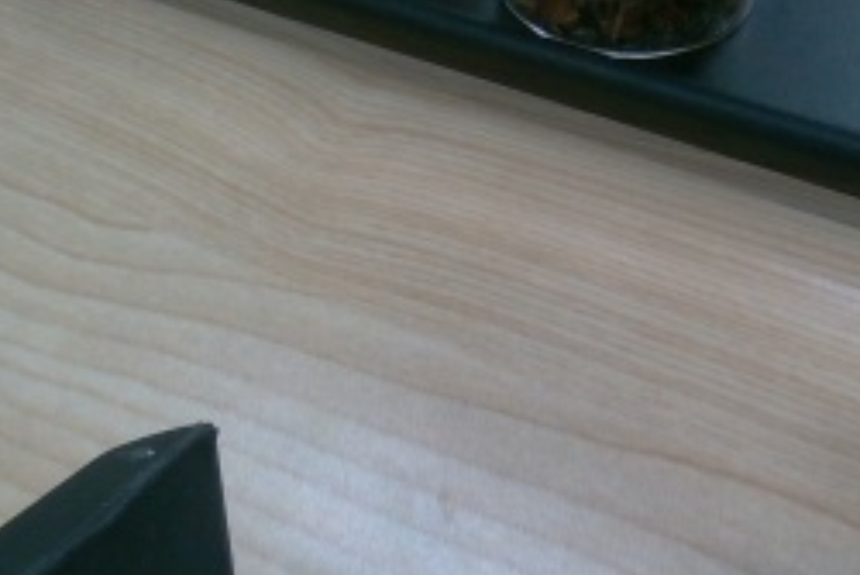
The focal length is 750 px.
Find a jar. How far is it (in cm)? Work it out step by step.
Pixel: (631, 22)
Edges: (524, 22), (741, 22)
Size in the image = 741 − 524 = 217 px
True size ≈ 5.1 cm
Distance from the camera = focal length × true size ÷ size in the image = 750 × 5.1 ÷ 217 = 17.6 cm
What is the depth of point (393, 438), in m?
0.125
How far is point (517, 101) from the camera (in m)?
0.175
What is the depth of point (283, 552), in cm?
11.5
